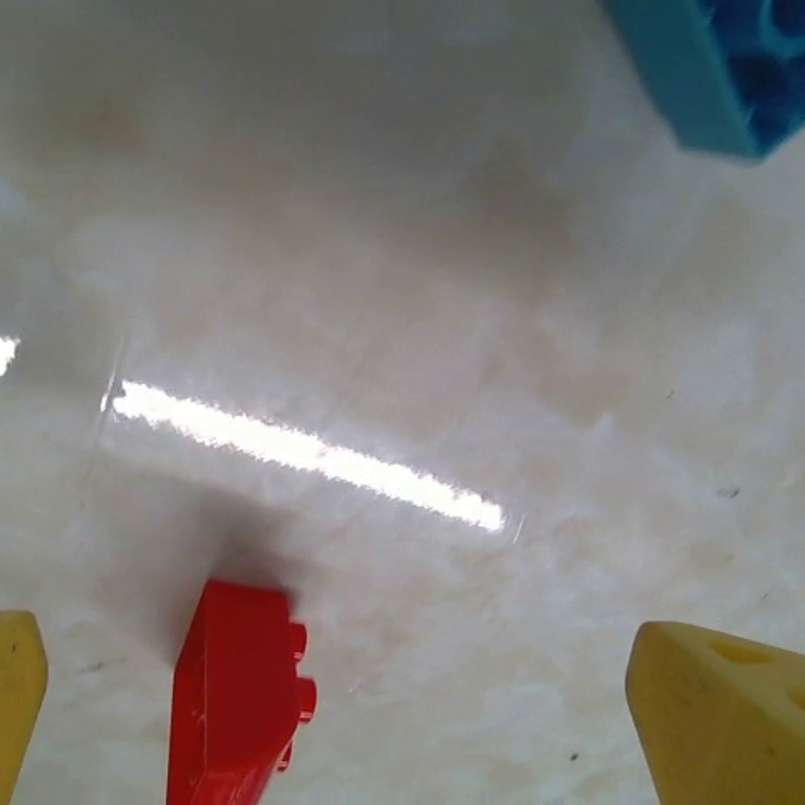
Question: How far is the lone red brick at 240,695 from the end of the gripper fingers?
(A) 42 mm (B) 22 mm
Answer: (A) 42 mm

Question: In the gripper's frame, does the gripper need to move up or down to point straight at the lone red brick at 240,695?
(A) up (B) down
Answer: (B) down

